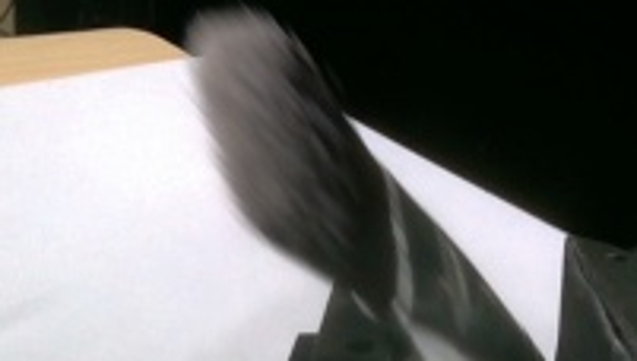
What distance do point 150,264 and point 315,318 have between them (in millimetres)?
81

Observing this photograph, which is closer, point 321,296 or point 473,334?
point 473,334

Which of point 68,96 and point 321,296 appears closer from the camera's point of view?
point 321,296

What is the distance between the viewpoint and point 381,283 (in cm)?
7.8

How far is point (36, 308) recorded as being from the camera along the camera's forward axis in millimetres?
294

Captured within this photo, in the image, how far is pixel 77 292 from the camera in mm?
307

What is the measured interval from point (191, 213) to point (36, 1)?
43.38 inches

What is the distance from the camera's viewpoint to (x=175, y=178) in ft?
1.339

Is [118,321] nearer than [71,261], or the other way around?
[118,321]

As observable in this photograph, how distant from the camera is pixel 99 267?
32.5 cm

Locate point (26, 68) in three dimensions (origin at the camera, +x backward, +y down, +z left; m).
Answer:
(-0.522, -0.076, 0.199)

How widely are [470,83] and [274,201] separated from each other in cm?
99.9

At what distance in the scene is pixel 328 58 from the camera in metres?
1.197

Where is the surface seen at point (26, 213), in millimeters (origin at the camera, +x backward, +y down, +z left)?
(-346, 17, 135)

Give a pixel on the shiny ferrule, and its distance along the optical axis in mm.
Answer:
[461,334], 79 mm

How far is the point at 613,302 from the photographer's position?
7.8 cm

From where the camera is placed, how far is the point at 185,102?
495 mm

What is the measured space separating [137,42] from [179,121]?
17.7cm
